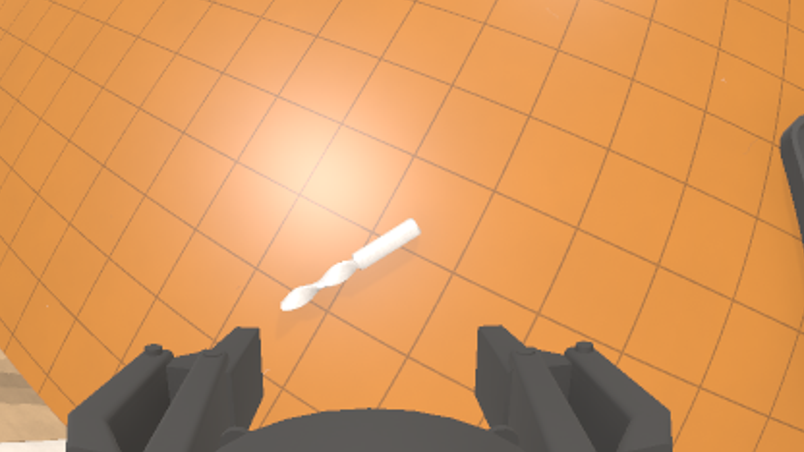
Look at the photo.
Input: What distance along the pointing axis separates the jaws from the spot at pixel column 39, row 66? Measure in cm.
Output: 24.6 cm in the pointing direction.
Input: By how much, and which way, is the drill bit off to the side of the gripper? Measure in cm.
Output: Maybe 0.7 cm left.
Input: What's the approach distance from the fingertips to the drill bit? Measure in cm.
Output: The drill bit is 11.7 cm ahead.
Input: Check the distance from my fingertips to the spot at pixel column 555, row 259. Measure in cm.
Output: That's about 14.0 cm.
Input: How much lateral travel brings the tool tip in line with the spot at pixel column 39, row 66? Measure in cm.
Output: From here, 28.7 cm left.
